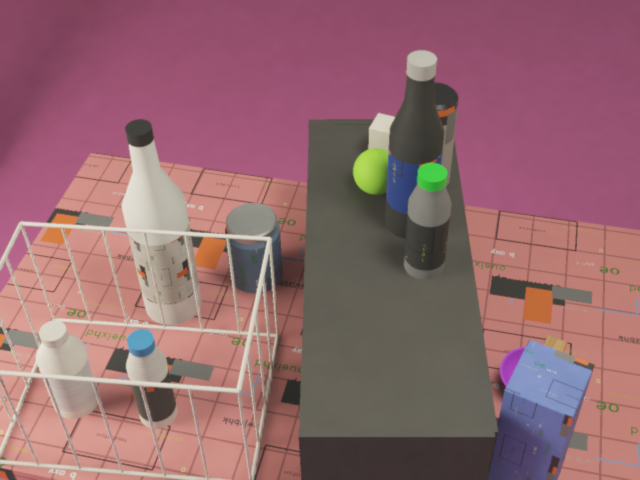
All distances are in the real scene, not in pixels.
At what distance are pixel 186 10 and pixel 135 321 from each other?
236.2cm

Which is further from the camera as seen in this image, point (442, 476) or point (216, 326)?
point (216, 326)

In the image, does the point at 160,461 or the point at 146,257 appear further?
the point at 146,257

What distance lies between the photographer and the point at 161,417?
1.08m

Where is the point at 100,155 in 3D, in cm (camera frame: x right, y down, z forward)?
(-35.3, -13.6, 146.0)

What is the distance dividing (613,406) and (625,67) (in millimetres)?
2201

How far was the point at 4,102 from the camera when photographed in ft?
9.75

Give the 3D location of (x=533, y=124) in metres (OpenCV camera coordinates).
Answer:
(0.668, -0.361, 2.839)

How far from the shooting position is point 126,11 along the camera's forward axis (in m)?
3.36

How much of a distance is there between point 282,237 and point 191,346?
229 mm

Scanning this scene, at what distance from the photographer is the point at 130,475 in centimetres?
104.8

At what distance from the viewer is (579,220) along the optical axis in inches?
99.62

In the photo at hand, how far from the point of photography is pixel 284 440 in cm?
107.8

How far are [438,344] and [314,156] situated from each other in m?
0.34

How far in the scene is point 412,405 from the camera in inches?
35.58

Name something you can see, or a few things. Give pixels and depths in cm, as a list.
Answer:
- bottle (150,370): 101.9 cm

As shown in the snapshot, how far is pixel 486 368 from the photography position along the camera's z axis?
934mm

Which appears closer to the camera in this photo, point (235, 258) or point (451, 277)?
point (451, 277)
